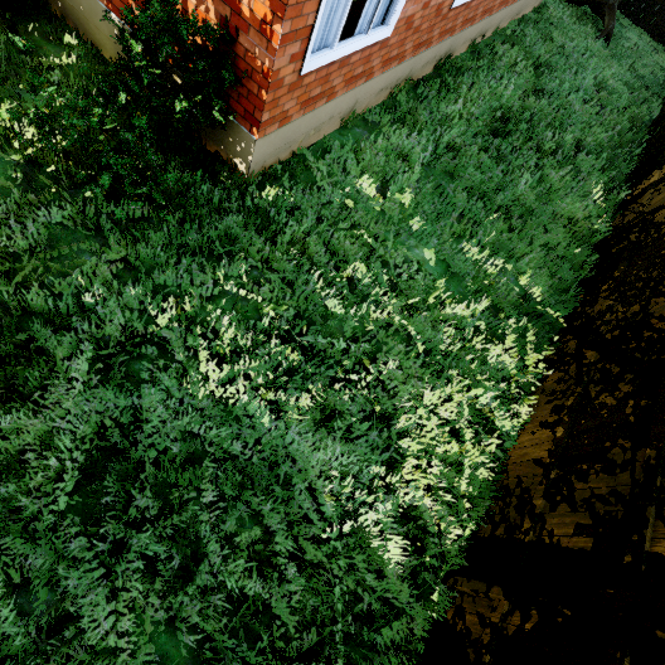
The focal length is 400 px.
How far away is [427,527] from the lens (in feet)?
14.2

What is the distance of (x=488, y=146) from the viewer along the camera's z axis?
7.47 m

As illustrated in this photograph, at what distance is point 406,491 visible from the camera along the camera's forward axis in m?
4.37

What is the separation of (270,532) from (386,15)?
6.49 m

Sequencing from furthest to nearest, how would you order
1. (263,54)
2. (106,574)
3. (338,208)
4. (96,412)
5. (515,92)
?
(515,92) → (338,208) → (263,54) → (96,412) → (106,574)

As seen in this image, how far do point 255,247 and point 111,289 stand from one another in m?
1.62

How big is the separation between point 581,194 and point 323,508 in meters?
7.25

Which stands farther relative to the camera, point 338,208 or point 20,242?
point 338,208

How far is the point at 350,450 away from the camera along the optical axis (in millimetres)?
4288

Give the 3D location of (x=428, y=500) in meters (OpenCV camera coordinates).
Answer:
(0.97, 1.70, 4.27)

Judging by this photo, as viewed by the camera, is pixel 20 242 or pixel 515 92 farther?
pixel 515 92

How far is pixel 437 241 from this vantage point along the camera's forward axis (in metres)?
5.83

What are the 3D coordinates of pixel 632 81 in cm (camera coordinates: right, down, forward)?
(882, -742, 1161)

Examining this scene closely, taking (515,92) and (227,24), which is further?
(515,92)

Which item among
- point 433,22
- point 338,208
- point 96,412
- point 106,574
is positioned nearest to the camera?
point 106,574

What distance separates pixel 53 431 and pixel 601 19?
58.2ft

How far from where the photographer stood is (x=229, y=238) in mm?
4897

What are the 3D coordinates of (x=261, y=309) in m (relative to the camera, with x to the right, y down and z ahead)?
(-0.84, -0.28, 4.66)

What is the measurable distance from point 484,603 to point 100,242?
5084 millimetres

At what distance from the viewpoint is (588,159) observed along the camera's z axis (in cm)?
843

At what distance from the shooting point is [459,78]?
8.26 m

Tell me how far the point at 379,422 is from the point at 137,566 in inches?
101

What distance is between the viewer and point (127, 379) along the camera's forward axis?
12.7ft
